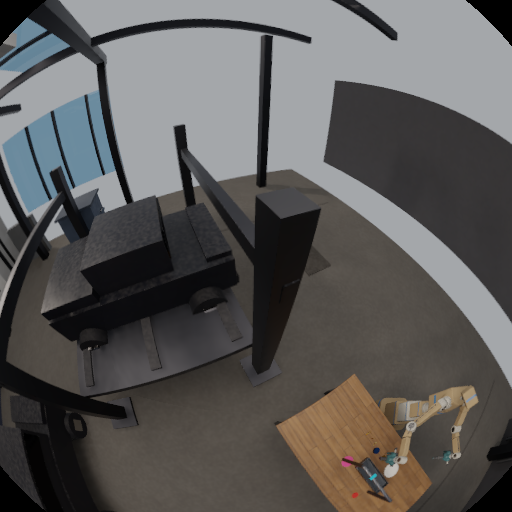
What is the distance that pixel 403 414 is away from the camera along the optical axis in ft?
4.478

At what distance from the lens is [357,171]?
7183mm

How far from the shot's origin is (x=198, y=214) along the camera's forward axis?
8.192 feet

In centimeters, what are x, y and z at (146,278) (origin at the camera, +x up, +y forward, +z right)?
(-22.6, 179.0, -110.0)

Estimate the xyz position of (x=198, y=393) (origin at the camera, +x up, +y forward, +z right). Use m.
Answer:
(-1.851, 2.166, -0.774)

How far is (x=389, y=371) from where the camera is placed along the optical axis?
2284mm

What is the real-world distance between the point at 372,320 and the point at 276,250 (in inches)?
125.89

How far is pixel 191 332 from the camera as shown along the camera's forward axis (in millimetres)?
1933

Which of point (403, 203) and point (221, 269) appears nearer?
point (221, 269)

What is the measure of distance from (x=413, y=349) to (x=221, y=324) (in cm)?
331.7

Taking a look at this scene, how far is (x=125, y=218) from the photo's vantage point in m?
1.873

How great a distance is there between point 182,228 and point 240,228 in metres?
1.442

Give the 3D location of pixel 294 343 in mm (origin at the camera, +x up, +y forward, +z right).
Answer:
(-1307, 2749, 575)

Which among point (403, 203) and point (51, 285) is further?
point (403, 203)

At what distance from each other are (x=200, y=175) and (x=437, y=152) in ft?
22.954

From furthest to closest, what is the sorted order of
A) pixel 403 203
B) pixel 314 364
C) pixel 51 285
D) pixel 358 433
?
pixel 403 203 > pixel 314 364 > pixel 51 285 > pixel 358 433

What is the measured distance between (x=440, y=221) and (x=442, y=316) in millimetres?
3657

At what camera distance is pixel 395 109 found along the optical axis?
172.08 inches

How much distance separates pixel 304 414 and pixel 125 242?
231.2 cm

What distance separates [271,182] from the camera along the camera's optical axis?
6.556 metres

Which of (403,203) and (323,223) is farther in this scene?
(403,203)

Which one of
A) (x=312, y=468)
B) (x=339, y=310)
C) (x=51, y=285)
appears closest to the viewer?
(x=312, y=468)

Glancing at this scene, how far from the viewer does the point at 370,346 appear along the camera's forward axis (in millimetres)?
2633
